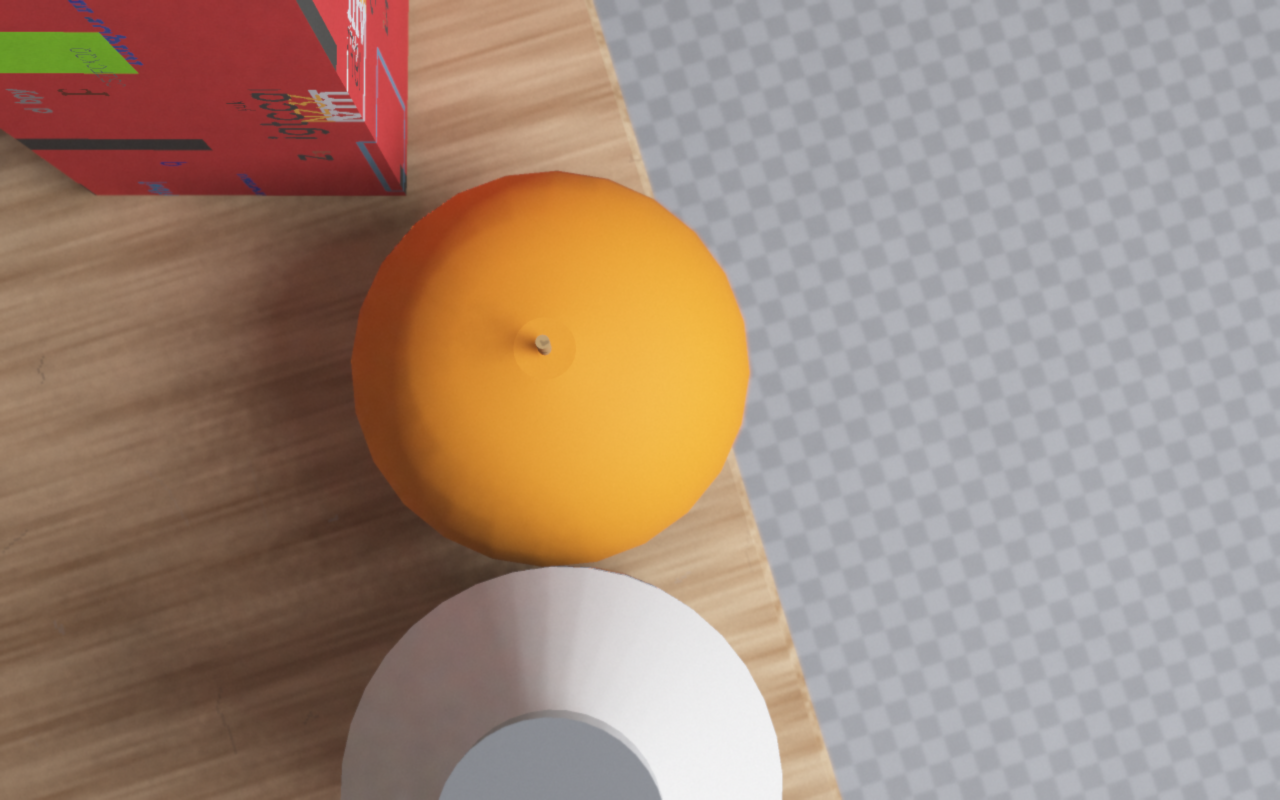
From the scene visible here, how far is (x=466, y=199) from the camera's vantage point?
0.36 meters

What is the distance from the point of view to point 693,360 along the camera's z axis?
346mm

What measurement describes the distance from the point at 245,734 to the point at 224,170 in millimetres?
121

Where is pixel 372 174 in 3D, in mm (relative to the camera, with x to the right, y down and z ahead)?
(-56, -47, 389)

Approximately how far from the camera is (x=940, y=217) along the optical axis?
1231mm

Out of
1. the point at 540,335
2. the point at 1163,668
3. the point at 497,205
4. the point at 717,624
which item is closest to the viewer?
the point at 540,335

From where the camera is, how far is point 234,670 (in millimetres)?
403

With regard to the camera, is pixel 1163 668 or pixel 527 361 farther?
pixel 1163 668

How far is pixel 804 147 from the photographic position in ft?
4.05

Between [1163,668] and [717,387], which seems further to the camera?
[1163,668]

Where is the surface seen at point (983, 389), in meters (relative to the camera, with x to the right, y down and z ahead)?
(0.226, -0.007, 1.222)

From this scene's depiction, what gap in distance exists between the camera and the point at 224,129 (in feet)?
1.15

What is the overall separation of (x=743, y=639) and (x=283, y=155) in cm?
14.2

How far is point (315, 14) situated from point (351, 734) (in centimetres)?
11.1

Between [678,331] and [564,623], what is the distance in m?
0.08

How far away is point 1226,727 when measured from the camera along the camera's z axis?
1.20m

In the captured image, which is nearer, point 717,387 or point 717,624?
point 717,387

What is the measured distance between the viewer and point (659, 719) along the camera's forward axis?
0.27m

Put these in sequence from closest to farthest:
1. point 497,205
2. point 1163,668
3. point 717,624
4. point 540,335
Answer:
point 540,335, point 497,205, point 717,624, point 1163,668

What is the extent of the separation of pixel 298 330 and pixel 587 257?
95 millimetres

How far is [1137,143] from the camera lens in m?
1.24

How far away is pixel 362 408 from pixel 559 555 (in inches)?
1.86

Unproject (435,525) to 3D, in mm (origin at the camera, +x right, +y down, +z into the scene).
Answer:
(-40, 24, 362)
